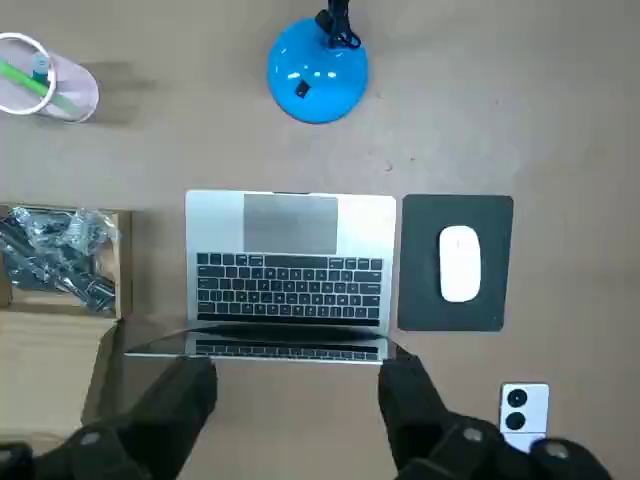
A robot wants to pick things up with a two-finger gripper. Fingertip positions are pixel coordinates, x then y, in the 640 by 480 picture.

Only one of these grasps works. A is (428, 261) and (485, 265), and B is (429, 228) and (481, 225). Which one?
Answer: A

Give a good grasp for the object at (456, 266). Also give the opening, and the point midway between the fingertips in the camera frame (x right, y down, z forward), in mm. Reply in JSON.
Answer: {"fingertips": [[431, 265], [482, 261]], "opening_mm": 76, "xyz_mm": [198, 29, 573]}

